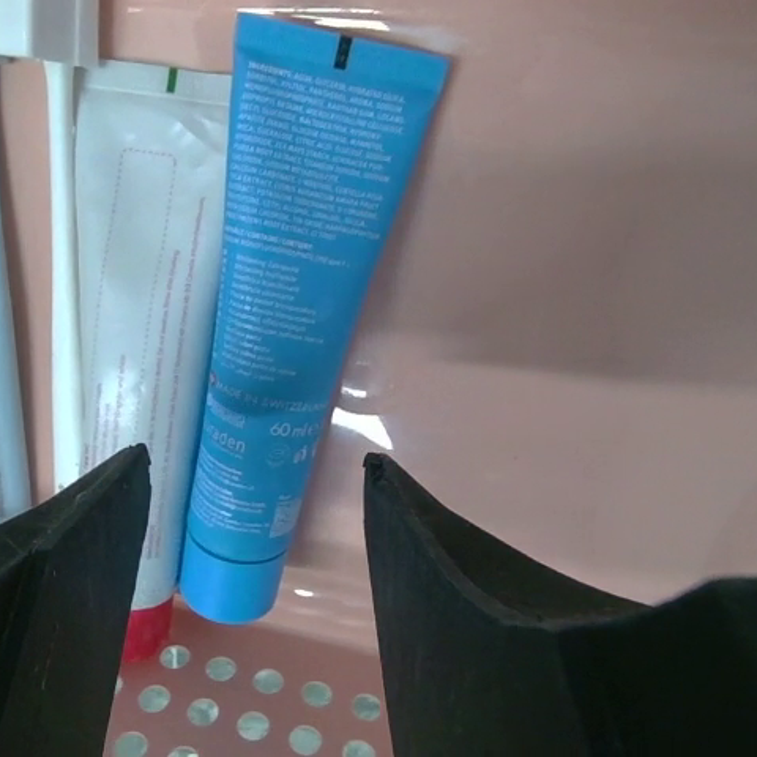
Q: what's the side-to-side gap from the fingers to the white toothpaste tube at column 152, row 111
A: Just about 2.5cm left.
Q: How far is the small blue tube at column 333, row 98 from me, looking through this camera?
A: 14.6cm, roughly.
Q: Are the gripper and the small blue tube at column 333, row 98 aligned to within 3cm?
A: no
